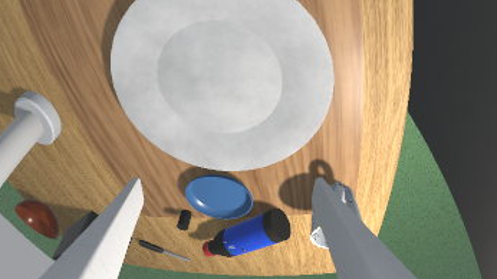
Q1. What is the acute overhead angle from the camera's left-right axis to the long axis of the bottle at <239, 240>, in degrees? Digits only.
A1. 43

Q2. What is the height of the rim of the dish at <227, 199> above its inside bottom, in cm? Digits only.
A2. 1.1

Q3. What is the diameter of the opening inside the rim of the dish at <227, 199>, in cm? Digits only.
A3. 9.5

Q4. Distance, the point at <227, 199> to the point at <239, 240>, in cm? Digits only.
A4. 6.9

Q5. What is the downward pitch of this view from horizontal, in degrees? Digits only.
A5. 50

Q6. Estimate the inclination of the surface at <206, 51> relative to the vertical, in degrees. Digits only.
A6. 90

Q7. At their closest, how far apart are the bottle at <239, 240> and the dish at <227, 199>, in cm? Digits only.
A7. 1.4

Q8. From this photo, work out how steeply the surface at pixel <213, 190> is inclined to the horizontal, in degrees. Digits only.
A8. 0

